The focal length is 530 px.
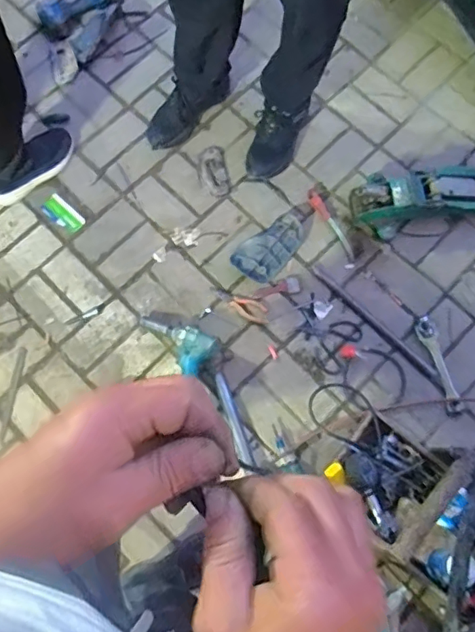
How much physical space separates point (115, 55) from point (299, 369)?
1.047m

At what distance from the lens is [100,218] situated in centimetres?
139.4

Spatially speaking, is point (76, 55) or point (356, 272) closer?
point (356, 272)

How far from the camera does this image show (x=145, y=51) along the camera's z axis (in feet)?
5.032

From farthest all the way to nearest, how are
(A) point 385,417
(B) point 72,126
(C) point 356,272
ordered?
(B) point 72,126 → (C) point 356,272 → (A) point 385,417

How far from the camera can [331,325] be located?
1300 mm

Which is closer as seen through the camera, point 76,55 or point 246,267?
point 246,267

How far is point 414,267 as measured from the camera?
4.387 feet

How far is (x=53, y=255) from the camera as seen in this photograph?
1.371m

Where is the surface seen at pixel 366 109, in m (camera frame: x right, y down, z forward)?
(0.356, -0.572, 1.461)

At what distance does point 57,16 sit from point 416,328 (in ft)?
4.428

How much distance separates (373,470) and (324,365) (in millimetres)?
276

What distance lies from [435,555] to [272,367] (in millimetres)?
521

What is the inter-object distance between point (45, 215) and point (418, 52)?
1.124 meters

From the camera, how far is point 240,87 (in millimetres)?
1506

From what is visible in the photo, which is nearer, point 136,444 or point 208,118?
point 136,444

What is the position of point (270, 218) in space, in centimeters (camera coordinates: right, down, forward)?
(8.6, -25.5, 137.7)

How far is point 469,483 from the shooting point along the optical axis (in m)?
1.035

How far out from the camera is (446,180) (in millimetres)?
1262

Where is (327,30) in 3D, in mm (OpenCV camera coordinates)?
(176, -560, 1036)

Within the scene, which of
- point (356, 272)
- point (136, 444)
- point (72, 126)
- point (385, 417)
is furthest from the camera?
point (72, 126)

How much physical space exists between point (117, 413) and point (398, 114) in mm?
1436

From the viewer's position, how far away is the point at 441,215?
4.421ft
